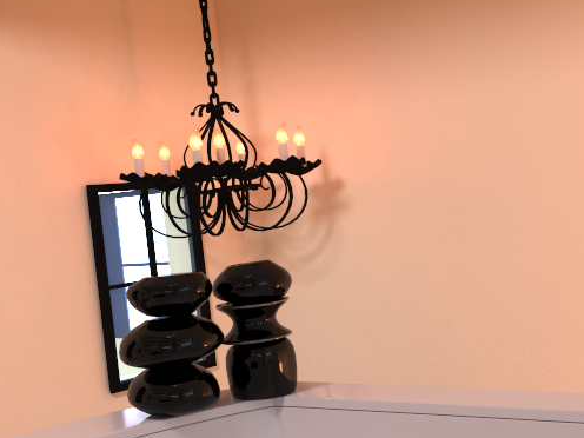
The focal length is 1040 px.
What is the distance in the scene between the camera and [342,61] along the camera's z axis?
3360 millimetres

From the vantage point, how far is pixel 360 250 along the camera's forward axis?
3.37 m

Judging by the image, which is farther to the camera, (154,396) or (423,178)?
(423,178)

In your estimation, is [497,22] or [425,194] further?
[425,194]

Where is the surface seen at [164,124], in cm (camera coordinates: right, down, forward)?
(-42, -31, 346)

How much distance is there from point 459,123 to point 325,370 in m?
0.98

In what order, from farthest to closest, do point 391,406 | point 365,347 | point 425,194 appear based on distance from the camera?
1. point 365,347
2. point 425,194
3. point 391,406

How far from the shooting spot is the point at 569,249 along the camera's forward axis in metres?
2.91

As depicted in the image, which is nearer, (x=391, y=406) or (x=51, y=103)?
(x=391, y=406)

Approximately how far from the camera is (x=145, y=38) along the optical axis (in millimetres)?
3431

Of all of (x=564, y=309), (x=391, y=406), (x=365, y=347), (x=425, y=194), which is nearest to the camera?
(x=391, y=406)

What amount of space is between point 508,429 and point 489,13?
1904 mm

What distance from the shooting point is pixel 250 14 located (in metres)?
3.60

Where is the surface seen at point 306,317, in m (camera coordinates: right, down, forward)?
(0.05, 0.33, 3.55)

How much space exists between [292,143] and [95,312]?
0.86 m

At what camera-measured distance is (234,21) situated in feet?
11.9

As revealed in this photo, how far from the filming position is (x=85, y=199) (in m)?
3.19

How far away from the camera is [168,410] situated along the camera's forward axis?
1.49m

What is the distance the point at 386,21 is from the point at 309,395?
6.26 feet

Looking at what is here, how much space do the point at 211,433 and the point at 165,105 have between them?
2.08 metres

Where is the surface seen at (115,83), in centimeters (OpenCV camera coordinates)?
(-55, -43, 332)

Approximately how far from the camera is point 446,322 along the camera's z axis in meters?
3.19

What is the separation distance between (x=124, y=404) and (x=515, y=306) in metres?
1.23
